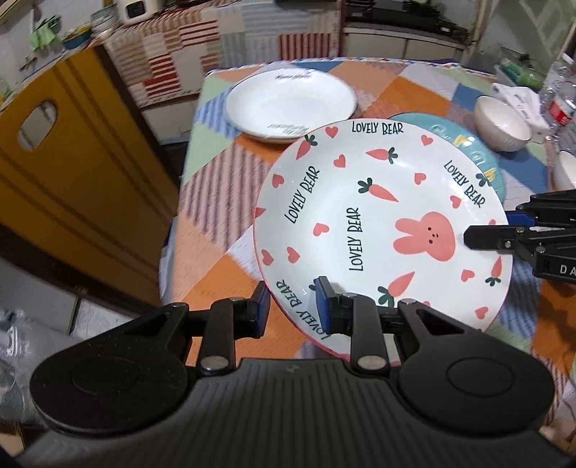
Which of these is closer to the viewer: the spot at pixel (484, 280) or the table @ (216, 187)? If something is missing from the image, reply "N/A".
The spot at pixel (484, 280)
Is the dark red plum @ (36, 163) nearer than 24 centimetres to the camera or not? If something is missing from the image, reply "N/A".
N/A
Check which of the spot at pixel (216, 208) and the spot at pixel (239, 21) is farther from the camera.
The spot at pixel (239, 21)
